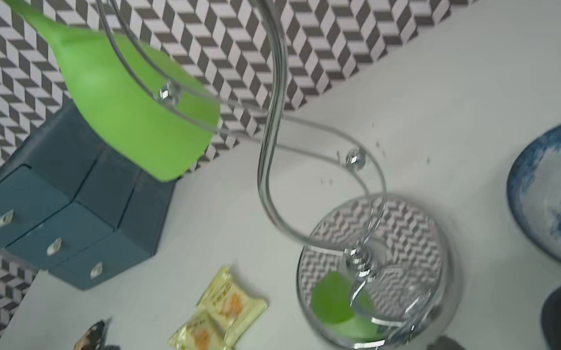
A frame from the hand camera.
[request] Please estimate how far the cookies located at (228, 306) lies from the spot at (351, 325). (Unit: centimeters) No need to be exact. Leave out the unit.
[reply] 14
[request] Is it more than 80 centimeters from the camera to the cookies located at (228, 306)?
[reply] No
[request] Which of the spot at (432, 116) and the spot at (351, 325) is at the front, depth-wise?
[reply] spot at (351, 325)
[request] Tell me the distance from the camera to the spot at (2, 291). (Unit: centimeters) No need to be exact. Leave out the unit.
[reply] 76
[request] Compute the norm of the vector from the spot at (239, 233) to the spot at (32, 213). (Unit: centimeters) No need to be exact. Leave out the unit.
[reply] 30
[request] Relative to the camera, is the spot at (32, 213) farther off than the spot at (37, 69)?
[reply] No
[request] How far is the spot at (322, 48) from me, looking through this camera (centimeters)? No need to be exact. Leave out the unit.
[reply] 52
